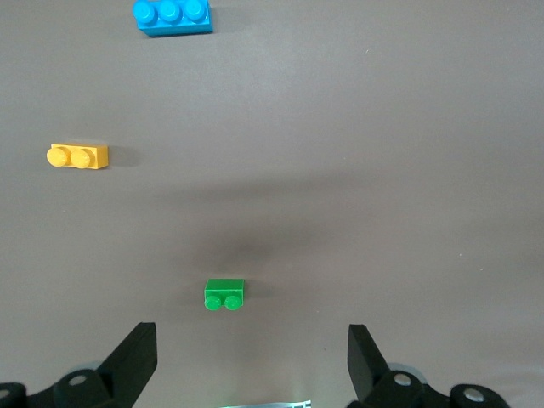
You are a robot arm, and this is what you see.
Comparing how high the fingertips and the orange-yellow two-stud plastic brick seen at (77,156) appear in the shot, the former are lower.
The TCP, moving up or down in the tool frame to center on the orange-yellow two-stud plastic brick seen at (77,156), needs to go 11 centimetres up.
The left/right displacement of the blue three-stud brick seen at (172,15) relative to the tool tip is 12 centimetres to the left.
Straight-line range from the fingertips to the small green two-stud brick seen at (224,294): 40 centimetres.
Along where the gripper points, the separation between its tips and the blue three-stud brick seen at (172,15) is 28 centimetres.
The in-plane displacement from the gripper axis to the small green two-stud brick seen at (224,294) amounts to 7 centimetres to the left and 12 centimetres down.
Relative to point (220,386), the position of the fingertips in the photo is higher.
